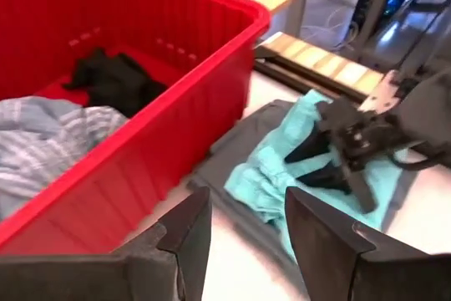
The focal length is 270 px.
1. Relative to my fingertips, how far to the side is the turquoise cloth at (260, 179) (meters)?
The lateral move that lines the hand up with the turquoise cloth at (260, 179) is 0.044 meters to the right.
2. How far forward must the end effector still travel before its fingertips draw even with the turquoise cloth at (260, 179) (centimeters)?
The along-axis distance from the fingertips to the turquoise cloth at (260, 179) works out to 26.7 centimeters.
